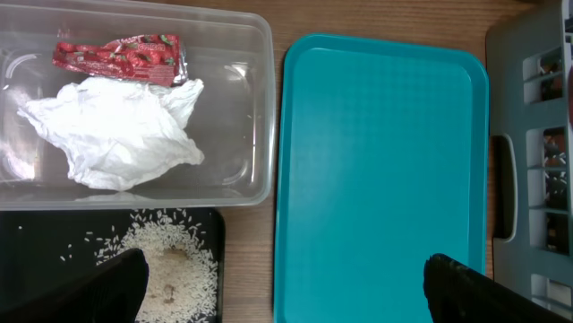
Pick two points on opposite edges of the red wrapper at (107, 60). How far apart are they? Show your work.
Real size ≈ 13.4 cm
Edges: (52, 60), (183, 60)
Size in pixels = 183 − 52 = 131 px
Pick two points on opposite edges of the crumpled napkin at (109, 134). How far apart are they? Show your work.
Real size ≈ 15.9 cm
Edges: (38, 134), (186, 134)
Size in pixels = 186 − 38 = 148 px
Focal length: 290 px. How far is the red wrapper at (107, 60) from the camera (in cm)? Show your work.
Distance from the camera = focal length × real size ÷ size in pixels = 290 × 13.4 ÷ 131 = 29.7 cm
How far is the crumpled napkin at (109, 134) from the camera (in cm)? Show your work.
Distance from the camera = focal length × real size ÷ size in pixels = 290 × 15.9 ÷ 148 = 31.2 cm
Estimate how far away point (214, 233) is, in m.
0.366
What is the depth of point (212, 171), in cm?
37.1
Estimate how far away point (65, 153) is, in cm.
34.1
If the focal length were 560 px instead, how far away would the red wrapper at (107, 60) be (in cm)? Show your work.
Distance from the camera = focal length × real size ÷ size in pixels = 560 × 13.4 ÷ 131 = 57.3 cm
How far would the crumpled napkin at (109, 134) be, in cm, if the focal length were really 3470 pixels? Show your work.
Distance from the camera = focal length × real size ÷ size in pixels = 3470 × 15.9 ÷ 148 = 372.8 cm
